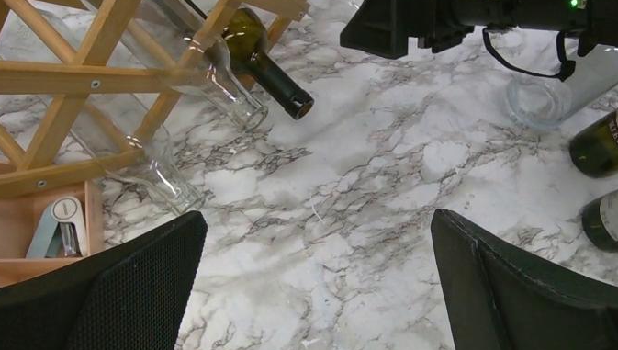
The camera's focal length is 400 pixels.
Operator: How far from the camera would you say point [410, 187] is?
Robot: 480 mm
Operator: From the camera's point of view, which is nearer: point [228, 337] or point [578, 146]?
Robot: Point [228, 337]
Operator: the depth at point [198, 144]?
Robot: 463 mm
Operator: How far off is point [336, 138] from whoever took this picture?
Robot: 491 mm
Operator: If you stretched a string from point [570, 316] straight to point [410, 187], how long would it be?
Robot: 427 mm
Operator: Depth-wise, which is further back, point [78, 244] or point [570, 316]?
Robot: Point [78, 244]
